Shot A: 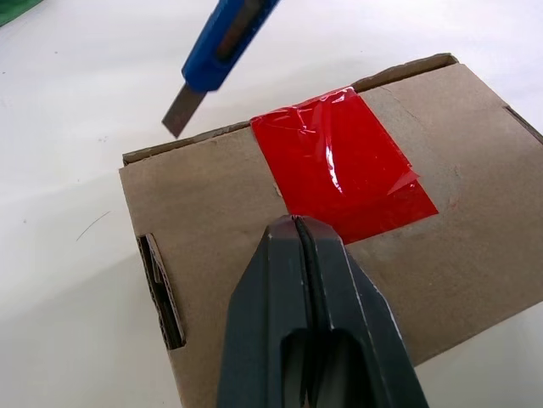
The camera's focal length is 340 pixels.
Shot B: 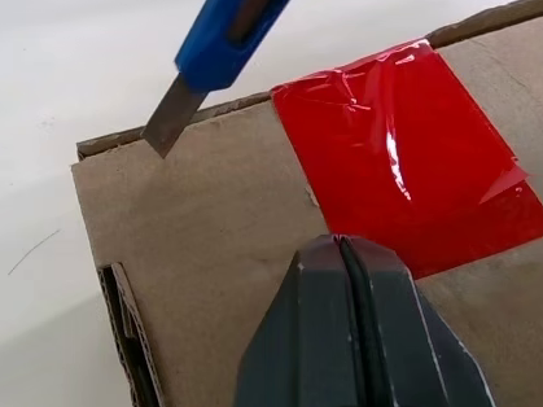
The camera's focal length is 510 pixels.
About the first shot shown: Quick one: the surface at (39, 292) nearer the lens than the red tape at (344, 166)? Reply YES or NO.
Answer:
NO
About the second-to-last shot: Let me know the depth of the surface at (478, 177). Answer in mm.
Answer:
108 mm
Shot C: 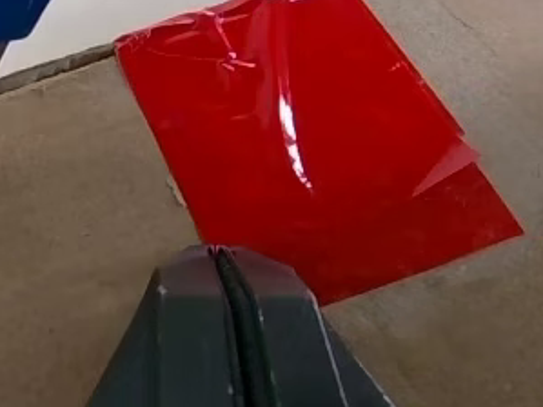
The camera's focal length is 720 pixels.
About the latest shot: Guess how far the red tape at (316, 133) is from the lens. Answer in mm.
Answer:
114 mm
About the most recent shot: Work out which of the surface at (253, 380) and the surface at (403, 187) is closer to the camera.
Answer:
The surface at (253, 380)
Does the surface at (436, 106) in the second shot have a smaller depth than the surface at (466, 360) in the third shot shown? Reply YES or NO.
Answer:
NO
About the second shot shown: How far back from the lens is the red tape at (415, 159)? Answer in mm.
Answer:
112 mm
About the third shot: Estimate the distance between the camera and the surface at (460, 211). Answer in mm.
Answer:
110 mm
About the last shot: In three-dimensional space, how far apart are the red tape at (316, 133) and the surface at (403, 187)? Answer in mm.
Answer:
15 mm
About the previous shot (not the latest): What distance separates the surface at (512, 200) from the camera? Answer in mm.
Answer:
106 mm
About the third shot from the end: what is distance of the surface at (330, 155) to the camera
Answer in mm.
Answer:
112 mm
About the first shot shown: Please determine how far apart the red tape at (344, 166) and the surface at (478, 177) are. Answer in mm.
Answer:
44 mm
